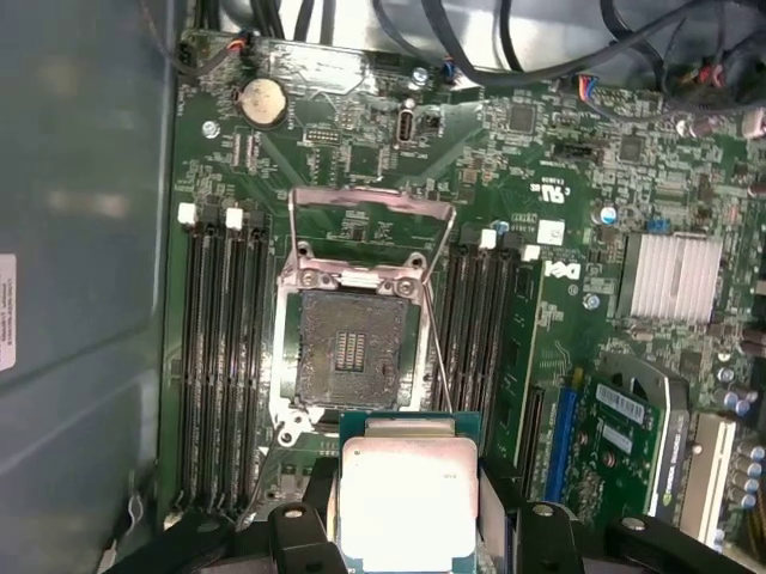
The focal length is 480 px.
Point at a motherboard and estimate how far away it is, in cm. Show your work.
Position in the image: (402, 238)
Edge pixels: (168, 274), (752, 304)
Size in the image = √((752 - 168)² + (304 - 274)²) = 585 px
Real size ≈ 30.7 cm
Depth = focal length · real size / size in the image = 480 · 30.7 / 585 = 25.2 cm
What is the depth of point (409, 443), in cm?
14.9
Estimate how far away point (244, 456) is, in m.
0.241
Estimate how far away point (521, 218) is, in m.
0.240
